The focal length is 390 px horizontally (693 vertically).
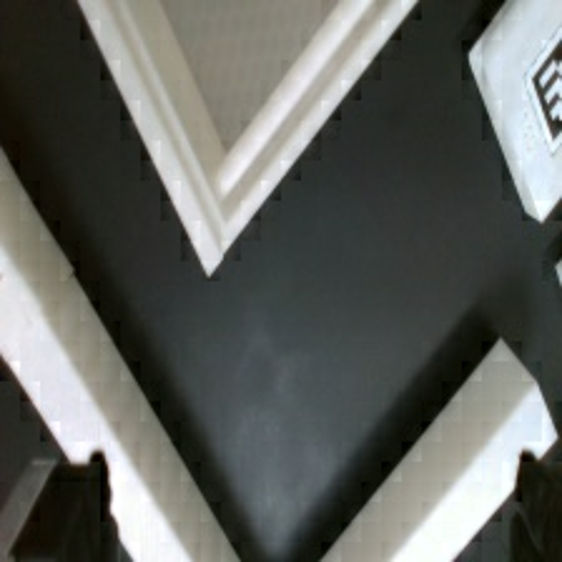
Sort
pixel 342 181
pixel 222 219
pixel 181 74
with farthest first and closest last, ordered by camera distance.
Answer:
pixel 342 181
pixel 181 74
pixel 222 219

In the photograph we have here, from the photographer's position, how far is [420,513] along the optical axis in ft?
0.62

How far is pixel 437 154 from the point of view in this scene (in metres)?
0.19

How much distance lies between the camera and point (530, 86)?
0.17 m

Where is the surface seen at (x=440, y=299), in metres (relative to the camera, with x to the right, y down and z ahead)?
(0.078, 0.007, 0.200)

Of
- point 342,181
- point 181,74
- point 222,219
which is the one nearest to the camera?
point 222,219

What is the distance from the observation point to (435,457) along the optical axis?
198mm

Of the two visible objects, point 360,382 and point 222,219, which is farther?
point 360,382

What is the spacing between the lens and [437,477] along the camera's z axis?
191mm

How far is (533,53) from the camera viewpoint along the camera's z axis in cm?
17.1

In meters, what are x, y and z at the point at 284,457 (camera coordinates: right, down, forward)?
(0.000, 0.054, 0.210)

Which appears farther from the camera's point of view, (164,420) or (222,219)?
(164,420)

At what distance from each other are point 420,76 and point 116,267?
0.15m

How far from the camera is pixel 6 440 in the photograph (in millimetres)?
203

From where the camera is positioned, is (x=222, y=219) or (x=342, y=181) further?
(x=342, y=181)

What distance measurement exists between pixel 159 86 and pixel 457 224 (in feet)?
0.47

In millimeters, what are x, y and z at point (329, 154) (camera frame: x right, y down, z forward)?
(21, -32, 185)

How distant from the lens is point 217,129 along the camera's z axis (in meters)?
0.18

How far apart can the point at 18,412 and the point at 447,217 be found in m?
0.22

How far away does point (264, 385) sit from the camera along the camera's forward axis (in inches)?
8.00

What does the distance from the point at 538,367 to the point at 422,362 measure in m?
0.06

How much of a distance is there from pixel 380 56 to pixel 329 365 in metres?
0.09
